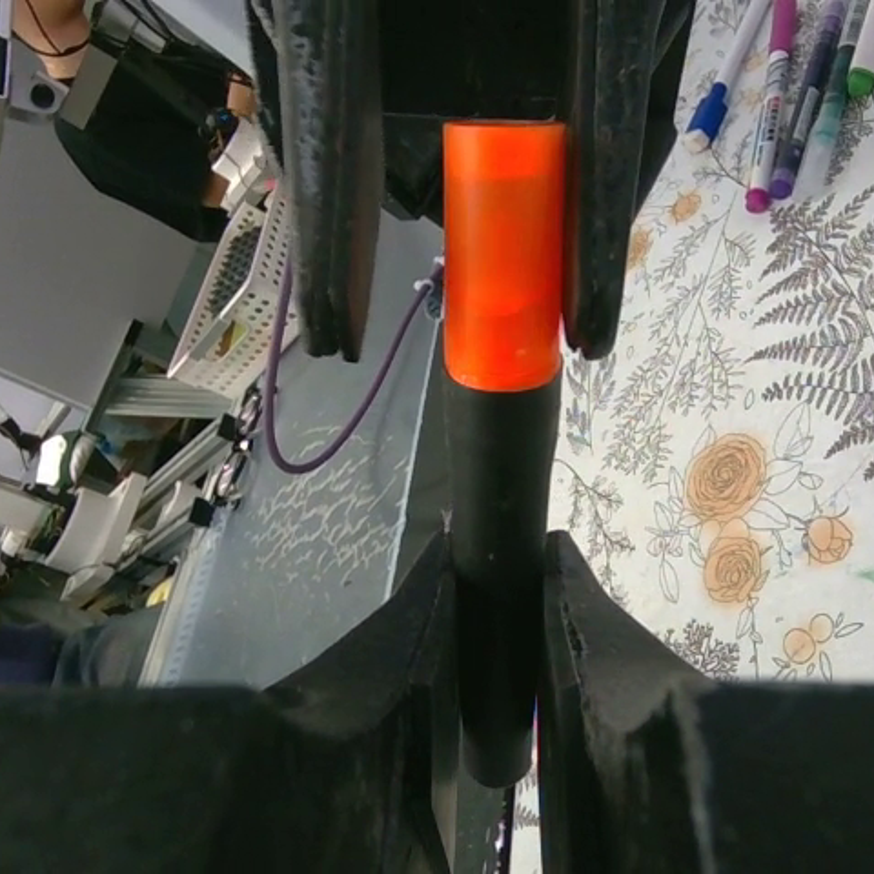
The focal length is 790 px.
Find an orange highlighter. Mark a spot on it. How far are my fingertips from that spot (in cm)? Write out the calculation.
Where the fingertips would meet: at (500, 543), depth ~ 14.9 cm
Orange highlighter: at (505, 155), depth ~ 9.2 cm
Forward = object depth - fingertip depth = 9.2 - 14.9 = -5.7 cm
Right of the fingertips ~ 0.1 cm
Down from the fingertips ~ -5.2 cm
Straight-line distance = sqrt(forward**2 + right**2 + down**2) = sqrt((-5.7)**2 + 0.1**2 + (-5.2)**2) = 7.7 cm
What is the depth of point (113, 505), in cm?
105.2
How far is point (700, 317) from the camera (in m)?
0.380
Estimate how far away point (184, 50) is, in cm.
80.1
